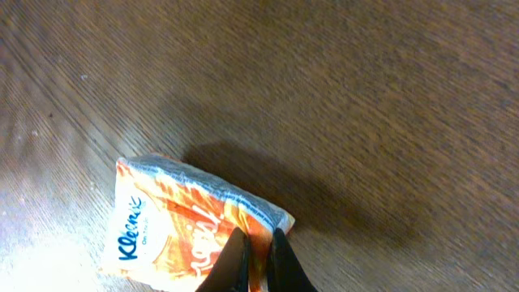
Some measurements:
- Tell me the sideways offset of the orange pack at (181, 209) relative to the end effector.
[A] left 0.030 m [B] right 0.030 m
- A
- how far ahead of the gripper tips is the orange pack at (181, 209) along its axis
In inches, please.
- 0.5 in.
